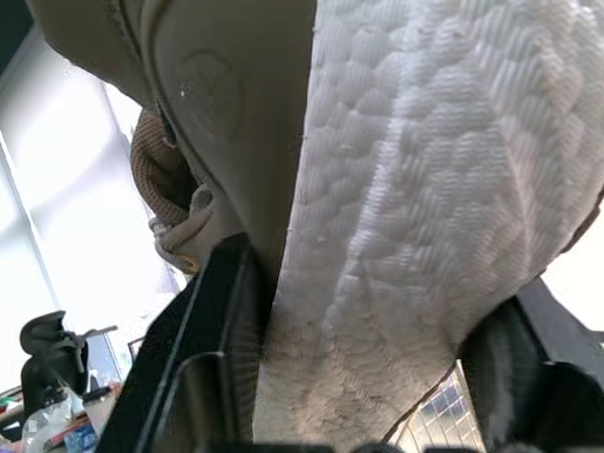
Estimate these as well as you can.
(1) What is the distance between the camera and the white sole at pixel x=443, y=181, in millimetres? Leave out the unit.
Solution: 59
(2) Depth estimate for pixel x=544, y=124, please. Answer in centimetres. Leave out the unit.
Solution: 6.4
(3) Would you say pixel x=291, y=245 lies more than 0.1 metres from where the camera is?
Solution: No
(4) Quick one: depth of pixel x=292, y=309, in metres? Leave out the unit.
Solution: 0.078
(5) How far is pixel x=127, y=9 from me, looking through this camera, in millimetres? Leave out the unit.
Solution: 88
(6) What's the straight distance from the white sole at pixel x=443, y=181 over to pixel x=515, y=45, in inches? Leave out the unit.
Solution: 0.9
